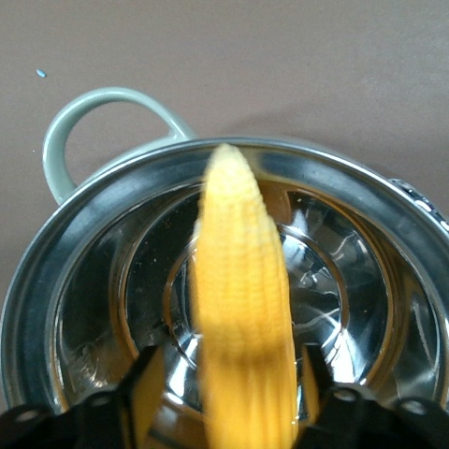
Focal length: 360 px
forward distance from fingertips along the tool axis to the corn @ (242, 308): 6 mm
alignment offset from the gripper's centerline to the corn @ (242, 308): 4 mm to the right, then 21 mm up
